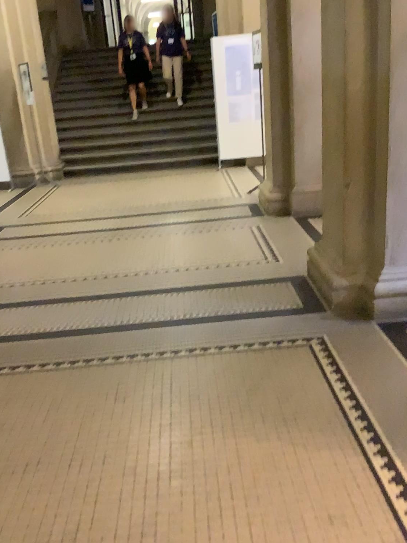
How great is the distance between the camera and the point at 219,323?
3.44m

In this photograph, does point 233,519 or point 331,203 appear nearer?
point 233,519

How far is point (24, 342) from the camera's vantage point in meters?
3.41

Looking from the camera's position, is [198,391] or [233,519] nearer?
[233,519]

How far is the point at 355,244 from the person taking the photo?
347 centimetres

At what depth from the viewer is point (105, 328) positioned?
3.49m

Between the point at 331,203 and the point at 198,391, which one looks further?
the point at 331,203

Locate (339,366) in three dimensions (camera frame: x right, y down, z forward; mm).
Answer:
(660, 463, 2833)

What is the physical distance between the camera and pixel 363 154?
3315 millimetres

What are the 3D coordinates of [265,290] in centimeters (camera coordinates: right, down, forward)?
(42, 13, 394)

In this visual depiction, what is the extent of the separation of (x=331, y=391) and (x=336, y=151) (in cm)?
160

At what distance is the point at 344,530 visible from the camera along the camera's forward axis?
1828 millimetres

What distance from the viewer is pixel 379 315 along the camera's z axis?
338 cm

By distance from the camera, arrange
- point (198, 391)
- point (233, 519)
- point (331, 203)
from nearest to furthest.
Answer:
point (233, 519) → point (198, 391) → point (331, 203)

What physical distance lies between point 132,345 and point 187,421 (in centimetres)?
85

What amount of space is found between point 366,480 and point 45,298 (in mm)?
2704

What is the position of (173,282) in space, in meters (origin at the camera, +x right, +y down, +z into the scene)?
(-0.22, 0.08, 4.20)

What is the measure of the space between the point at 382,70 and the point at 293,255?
5.98ft

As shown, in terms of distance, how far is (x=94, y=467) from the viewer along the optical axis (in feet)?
7.33

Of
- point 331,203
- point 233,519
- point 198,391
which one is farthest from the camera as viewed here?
point 331,203

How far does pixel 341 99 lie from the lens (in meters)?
3.36

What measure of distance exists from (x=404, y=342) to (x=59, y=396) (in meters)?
1.78

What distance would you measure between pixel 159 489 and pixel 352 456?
72 centimetres
